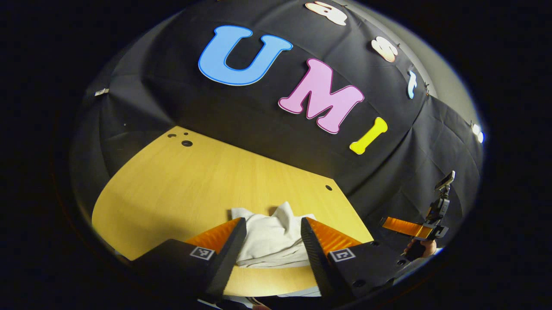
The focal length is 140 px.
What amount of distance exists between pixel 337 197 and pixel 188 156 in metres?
0.826

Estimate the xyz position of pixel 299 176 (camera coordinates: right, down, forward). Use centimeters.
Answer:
(13.0, 12.5, 75.3)

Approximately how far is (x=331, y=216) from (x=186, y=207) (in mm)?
606

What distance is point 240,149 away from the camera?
0.689 meters

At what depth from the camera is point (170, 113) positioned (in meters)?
0.453

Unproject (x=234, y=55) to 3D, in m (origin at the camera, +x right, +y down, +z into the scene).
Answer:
(-0.134, -0.376, 0.319)

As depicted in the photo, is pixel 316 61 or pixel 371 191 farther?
pixel 371 191

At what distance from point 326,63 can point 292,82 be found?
6.18 inches

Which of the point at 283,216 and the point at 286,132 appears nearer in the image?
the point at 283,216

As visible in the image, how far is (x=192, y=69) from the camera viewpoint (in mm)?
346

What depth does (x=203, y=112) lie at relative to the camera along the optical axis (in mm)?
483

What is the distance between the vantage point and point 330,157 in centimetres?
68.8

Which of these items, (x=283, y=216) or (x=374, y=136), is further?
(x=374, y=136)

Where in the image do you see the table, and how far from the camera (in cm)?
(172, 189), 29.9 cm

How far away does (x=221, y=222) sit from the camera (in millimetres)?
306

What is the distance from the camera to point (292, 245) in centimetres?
32.3

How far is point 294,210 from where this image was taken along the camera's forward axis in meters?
0.498

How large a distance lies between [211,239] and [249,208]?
335 mm
